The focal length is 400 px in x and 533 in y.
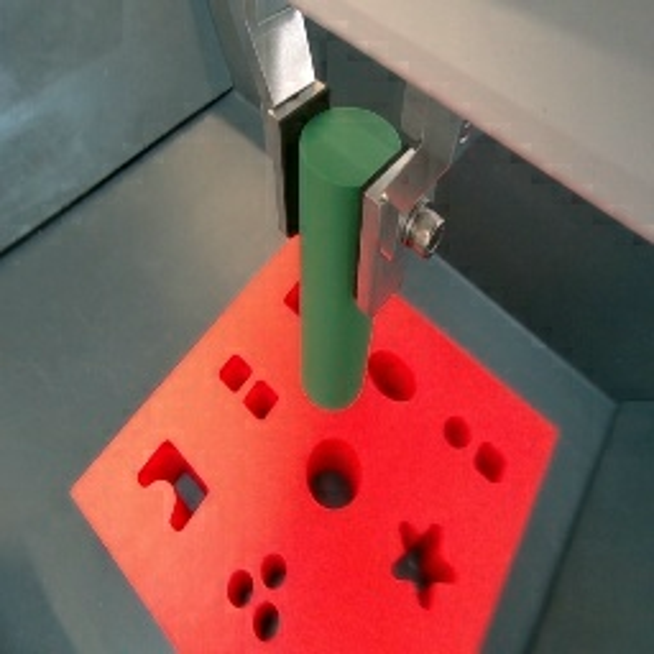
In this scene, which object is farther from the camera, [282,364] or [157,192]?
[157,192]

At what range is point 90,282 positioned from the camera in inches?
14.71

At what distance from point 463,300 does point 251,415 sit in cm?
22.4

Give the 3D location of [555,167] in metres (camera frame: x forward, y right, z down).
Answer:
(0.065, 0.039, -0.020)

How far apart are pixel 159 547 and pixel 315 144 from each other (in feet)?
0.66

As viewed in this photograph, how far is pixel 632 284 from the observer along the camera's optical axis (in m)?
0.29

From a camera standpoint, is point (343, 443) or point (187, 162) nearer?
point (343, 443)

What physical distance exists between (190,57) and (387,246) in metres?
0.46

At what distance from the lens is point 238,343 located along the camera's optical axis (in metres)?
0.29

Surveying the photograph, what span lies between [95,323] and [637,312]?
442 millimetres

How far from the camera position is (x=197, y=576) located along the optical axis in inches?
9.02

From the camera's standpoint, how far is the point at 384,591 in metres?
0.23

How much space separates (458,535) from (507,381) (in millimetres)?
143

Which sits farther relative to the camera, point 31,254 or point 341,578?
point 31,254

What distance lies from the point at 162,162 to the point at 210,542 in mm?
334

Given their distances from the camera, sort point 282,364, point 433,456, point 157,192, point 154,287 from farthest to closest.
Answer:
point 157,192 > point 154,287 > point 282,364 > point 433,456

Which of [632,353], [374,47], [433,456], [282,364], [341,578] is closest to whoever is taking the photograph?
[374,47]

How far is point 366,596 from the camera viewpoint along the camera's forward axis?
0.23 m

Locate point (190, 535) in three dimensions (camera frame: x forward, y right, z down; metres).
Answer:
(0.238, -0.078, 0.094)

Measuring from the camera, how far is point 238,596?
0.799 ft

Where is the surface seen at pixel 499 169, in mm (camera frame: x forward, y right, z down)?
(317, 144, -94)

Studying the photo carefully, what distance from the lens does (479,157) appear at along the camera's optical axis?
1.060ft

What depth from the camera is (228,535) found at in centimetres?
23.9
